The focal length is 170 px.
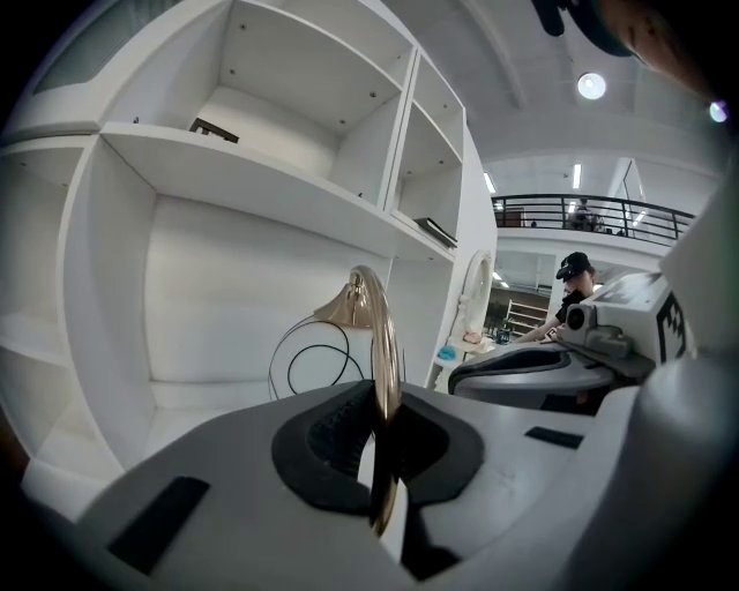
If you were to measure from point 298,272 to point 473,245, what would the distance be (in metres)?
1.312

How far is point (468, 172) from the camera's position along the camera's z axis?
1.015m

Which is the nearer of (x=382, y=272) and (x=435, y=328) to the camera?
(x=435, y=328)

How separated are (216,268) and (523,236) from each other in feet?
14.920

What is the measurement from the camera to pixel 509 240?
3154 millimetres

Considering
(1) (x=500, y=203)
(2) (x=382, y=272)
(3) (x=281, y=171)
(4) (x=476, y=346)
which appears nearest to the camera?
(3) (x=281, y=171)

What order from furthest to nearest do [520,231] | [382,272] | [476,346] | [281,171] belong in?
1. [520,231]
2. [476,346]
3. [382,272]
4. [281,171]

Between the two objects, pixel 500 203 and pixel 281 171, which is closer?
pixel 281 171

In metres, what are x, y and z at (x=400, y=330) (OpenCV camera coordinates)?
(0.098, 0.120, 0.574)

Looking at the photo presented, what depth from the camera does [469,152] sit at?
101.8 cm

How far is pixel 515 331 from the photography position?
18.407 ft

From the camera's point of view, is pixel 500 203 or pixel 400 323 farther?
pixel 500 203

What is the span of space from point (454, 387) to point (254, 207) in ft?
1.362

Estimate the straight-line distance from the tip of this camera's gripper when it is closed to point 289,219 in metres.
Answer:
0.384

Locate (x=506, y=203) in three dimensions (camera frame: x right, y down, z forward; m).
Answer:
(3.265, -2.210, 3.294)

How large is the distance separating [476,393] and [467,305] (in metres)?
1.228

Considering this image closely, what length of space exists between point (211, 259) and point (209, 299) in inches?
3.49

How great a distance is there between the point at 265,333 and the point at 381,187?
0.416m

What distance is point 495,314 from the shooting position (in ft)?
19.845

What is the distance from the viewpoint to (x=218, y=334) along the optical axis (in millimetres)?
322

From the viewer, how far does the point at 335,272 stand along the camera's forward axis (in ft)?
1.639

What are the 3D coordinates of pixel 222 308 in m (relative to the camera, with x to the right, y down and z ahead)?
(-0.335, 0.031, 0.323)

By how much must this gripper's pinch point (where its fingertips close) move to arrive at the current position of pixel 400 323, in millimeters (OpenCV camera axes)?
(91, 43, 467)

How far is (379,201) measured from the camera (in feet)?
0.861

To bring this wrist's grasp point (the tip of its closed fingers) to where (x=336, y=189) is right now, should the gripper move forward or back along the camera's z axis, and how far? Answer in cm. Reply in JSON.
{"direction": "forward", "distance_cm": 10.2}

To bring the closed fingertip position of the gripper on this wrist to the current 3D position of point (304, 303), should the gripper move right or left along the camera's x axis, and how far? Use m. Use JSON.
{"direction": "left", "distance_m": 0.188}

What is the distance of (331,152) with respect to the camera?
0.412 meters
